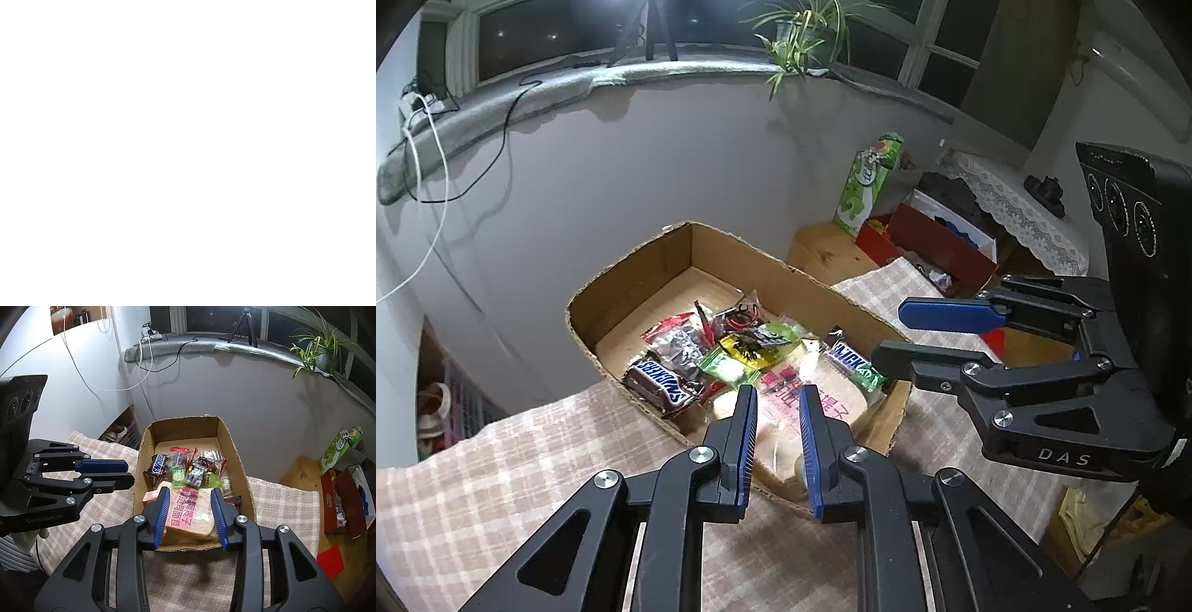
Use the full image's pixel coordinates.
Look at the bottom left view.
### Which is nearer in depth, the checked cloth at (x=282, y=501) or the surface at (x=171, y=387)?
checked cloth at (x=282, y=501)

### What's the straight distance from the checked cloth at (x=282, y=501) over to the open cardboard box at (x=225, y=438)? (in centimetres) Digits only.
18.0

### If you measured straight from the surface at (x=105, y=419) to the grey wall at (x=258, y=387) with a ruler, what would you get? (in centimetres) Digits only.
68.8

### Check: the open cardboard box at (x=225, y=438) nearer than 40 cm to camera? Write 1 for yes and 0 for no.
1

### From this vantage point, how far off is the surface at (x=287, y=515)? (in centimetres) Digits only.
21.9

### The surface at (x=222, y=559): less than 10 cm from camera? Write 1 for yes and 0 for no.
0

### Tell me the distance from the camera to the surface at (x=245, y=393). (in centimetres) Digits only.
50.8

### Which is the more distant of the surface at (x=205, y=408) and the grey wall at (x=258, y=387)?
surface at (x=205, y=408)

